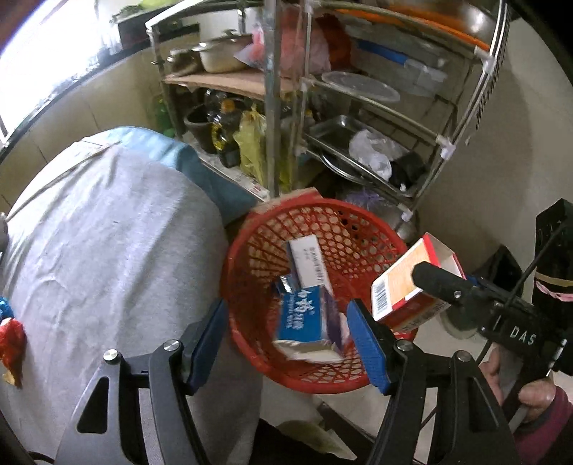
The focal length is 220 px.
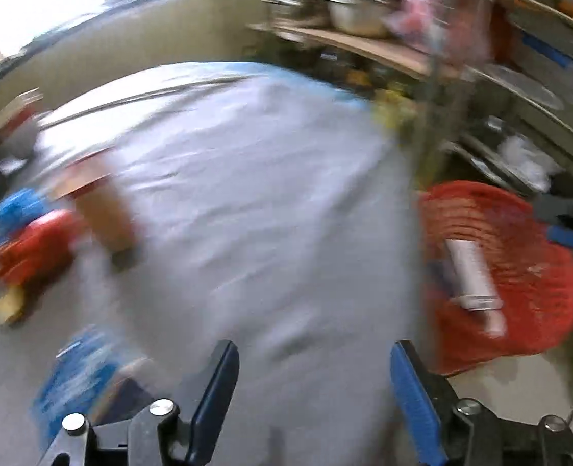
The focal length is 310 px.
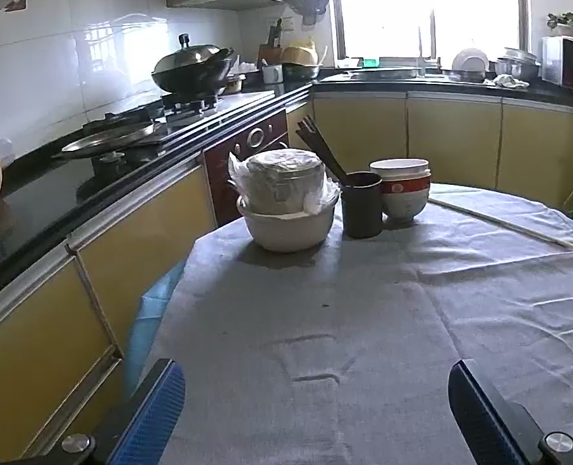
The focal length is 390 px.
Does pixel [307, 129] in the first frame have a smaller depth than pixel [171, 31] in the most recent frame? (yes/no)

yes

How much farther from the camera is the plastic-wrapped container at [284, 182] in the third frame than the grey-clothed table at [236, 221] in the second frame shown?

349 mm

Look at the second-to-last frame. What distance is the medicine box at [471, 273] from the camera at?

351 mm

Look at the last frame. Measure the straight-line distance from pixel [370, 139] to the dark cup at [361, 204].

1116 mm

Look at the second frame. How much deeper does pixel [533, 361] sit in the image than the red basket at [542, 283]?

364 mm

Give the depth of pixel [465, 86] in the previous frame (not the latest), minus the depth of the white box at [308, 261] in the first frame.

184 mm

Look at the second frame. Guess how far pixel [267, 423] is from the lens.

165 mm

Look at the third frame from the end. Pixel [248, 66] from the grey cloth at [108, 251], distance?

691 mm

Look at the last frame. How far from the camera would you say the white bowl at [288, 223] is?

626 mm

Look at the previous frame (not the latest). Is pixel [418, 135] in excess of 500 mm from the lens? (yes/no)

yes

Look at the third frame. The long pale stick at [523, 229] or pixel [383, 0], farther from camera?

pixel [383, 0]

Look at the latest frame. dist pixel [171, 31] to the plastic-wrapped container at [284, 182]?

1365 mm

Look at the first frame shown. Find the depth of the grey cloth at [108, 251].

190 mm

